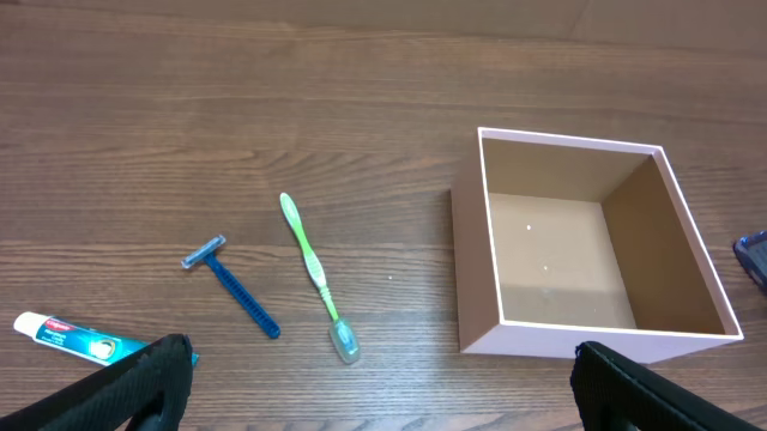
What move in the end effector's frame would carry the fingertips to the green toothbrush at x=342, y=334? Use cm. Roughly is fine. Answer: 4 left, 17 down, 19 forward
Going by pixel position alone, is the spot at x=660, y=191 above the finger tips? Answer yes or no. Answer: Yes
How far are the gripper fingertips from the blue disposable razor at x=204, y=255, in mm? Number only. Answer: 321
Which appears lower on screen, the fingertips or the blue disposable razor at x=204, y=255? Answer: The fingertips
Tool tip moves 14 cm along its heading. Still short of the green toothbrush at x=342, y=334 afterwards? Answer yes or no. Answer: Yes
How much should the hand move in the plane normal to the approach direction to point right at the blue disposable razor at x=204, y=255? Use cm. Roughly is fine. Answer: 17 left, 12 down
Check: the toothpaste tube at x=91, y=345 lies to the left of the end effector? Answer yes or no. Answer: Yes
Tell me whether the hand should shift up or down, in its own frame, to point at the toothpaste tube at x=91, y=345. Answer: down
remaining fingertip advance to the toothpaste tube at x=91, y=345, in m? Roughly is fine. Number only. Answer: 0.16
